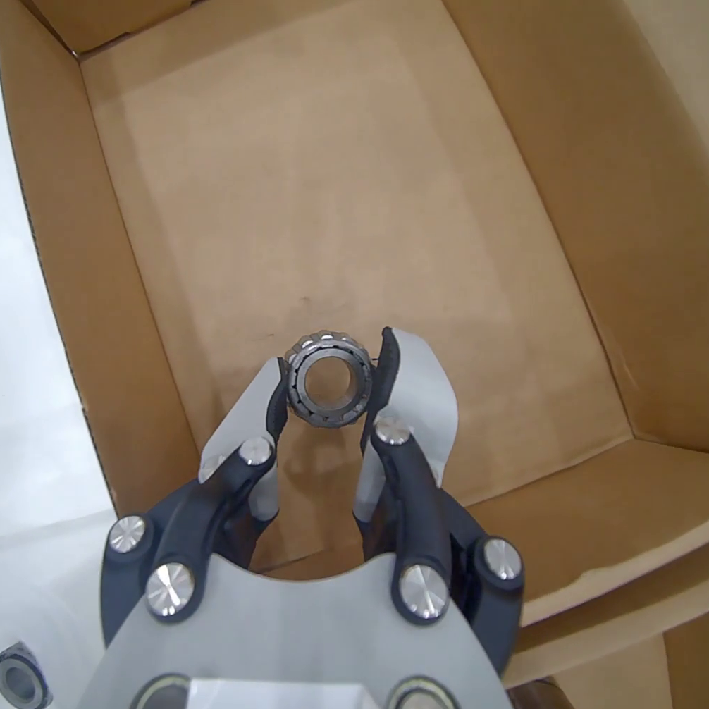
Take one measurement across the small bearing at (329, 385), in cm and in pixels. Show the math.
Real size: about 3.5 cm
Edges: (329, 331), (329, 427)
Apparent size = 427 - 331 = 96 px
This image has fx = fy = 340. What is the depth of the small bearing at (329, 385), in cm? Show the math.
Depth = focal length * real size / apparent size = 340 * 3.5 / 96 = 12.4 cm
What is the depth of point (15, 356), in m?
0.181
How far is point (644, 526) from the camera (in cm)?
9.6
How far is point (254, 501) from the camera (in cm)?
8.6
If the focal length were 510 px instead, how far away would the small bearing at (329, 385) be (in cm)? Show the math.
Depth = focal length * real size / apparent size = 510 * 3.5 / 96 = 18.6 cm
